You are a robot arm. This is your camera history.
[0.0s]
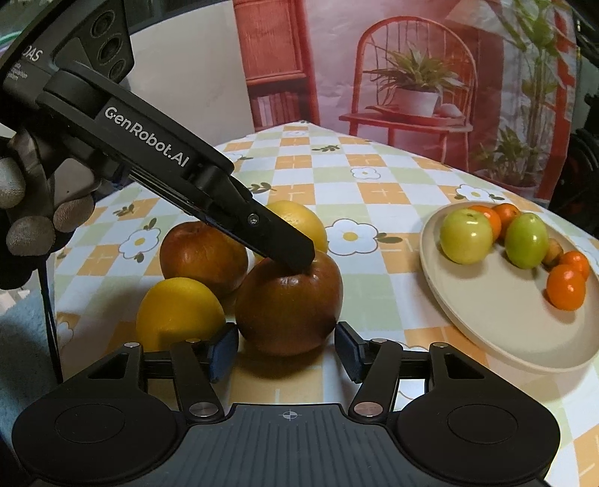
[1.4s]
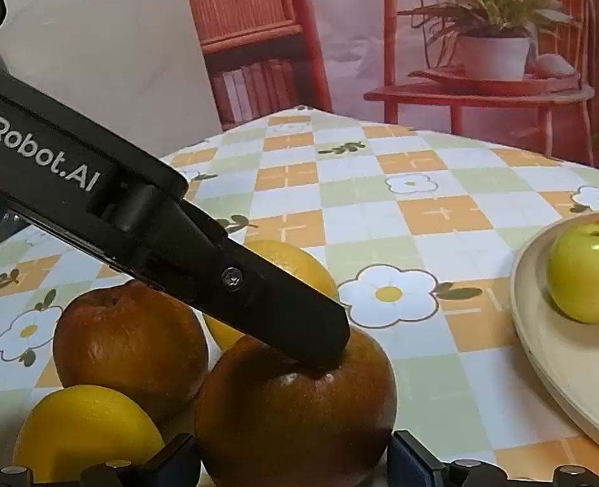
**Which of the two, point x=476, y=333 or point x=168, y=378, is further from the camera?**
Point x=476, y=333

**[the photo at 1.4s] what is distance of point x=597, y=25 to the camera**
Approximately 717 mm

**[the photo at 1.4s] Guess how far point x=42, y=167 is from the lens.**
Approximately 71 mm

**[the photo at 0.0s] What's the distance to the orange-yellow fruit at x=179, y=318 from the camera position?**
Approximately 138 mm

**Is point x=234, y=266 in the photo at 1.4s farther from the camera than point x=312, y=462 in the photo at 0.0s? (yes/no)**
Yes

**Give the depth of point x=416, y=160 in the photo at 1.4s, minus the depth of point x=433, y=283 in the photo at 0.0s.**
246 mm

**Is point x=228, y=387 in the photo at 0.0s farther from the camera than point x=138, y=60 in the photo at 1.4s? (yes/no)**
No

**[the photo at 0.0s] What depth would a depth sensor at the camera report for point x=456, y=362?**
Approximately 73 mm

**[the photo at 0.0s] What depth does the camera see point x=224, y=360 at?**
Approximately 114 mm

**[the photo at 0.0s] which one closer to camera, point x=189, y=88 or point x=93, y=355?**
Point x=93, y=355

